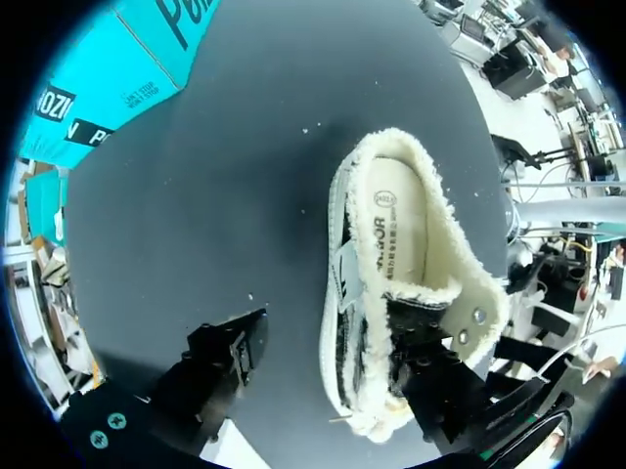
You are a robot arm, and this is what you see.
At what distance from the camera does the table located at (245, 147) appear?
Maybe 6.2 in.

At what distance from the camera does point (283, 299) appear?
Maybe 6.5 in.

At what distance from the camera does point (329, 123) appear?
Maybe 6.4 in.

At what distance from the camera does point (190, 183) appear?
Maybe 6.0 in.

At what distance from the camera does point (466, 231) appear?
Maybe 7.1 in.

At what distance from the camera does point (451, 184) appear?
Maybe 6.9 in.

